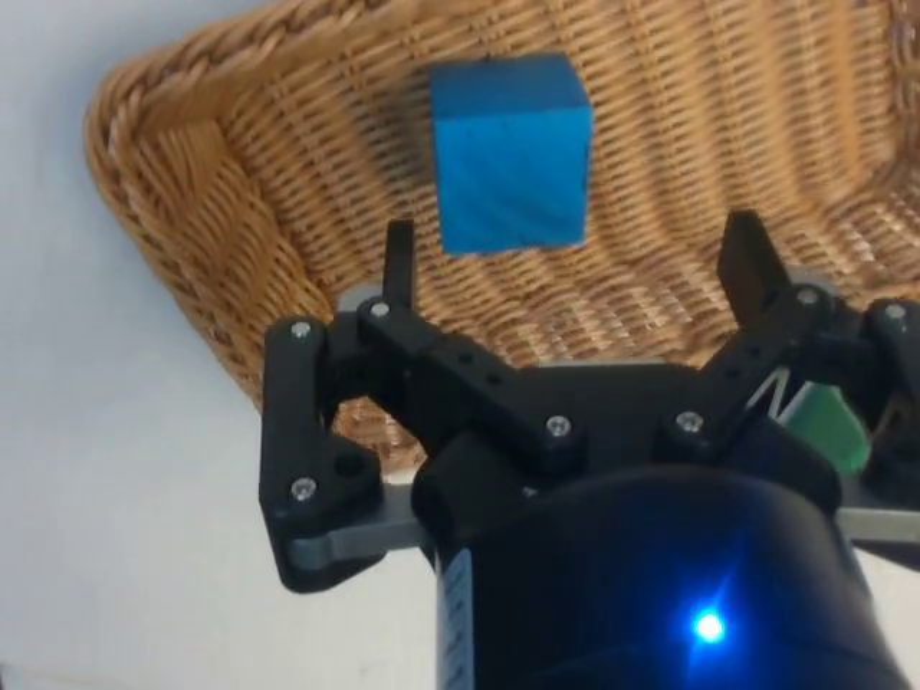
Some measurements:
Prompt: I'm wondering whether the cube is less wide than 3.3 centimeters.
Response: No.

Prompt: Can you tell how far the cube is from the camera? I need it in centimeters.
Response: 27.8 centimeters or so.

